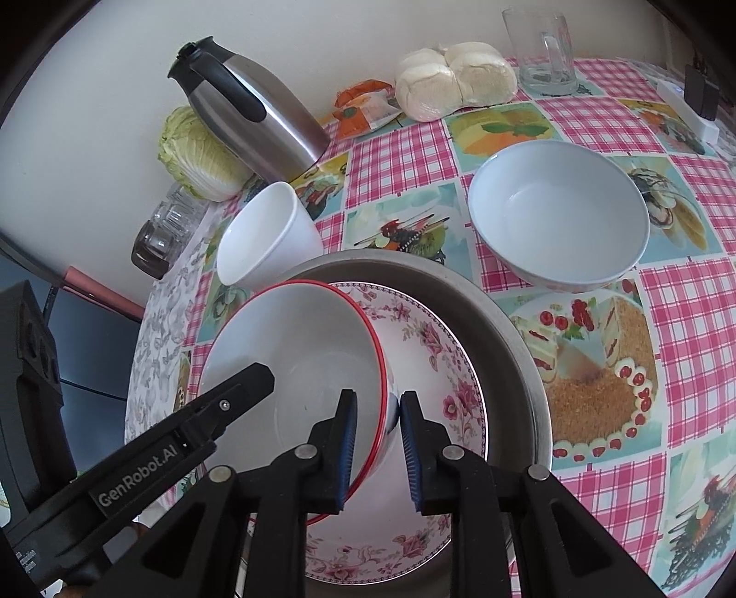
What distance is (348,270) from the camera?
0.565 feet

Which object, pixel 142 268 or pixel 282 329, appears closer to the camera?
pixel 282 329

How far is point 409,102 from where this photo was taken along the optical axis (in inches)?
9.73

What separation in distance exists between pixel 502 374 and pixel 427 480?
6.7cm

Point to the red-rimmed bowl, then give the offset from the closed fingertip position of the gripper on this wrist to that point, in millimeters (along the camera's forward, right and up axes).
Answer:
(299, 358), offset (38, -46, 16)

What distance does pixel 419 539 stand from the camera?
0.358 ft

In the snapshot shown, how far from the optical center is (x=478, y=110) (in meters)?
0.243

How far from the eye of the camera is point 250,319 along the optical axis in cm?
14.6

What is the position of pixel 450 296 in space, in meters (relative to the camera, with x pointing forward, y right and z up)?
(0.137, 0.038, 0.014)

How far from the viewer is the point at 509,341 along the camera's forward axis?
116mm

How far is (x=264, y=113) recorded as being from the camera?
23.9 centimetres

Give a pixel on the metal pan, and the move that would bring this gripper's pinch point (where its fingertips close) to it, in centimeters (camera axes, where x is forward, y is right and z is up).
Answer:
(507, 323), offset (-1.0, 6.0, 3.7)

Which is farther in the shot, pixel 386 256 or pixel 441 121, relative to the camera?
pixel 441 121

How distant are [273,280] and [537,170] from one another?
0.234m

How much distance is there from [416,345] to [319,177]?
0.288m

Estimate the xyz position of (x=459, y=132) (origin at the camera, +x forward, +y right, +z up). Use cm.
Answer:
(24.3, 9.3, 20.7)

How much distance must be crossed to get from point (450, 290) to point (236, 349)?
0.403 feet

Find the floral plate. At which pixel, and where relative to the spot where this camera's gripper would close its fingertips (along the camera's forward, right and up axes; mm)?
(441, 369), offset (14, 34, 13)

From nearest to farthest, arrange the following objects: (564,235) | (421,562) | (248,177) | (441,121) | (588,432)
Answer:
(421,562)
(588,432)
(564,235)
(441,121)
(248,177)

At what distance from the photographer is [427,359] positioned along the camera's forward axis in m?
0.151
